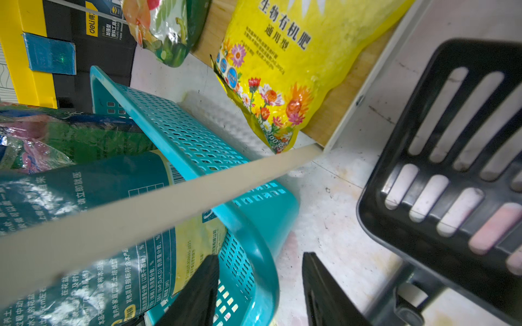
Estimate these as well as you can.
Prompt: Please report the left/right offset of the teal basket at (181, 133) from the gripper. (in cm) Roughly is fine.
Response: Roughly 8 centimeters left for the teal basket at (181, 133).

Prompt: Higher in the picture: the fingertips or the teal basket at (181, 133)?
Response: The teal basket at (181, 133) is higher in the picture.

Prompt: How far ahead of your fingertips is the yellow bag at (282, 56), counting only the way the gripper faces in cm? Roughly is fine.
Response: About 7 centimeters along the axis.

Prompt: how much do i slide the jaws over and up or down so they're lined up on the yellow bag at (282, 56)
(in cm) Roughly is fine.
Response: That's 1 centimeter right and 9 centimeters up.

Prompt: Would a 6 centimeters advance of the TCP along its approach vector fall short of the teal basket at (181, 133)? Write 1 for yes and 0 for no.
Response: 1

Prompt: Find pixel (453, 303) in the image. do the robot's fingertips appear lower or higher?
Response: In the image, the robot's fingertips appear higher than pixel (453, 303).

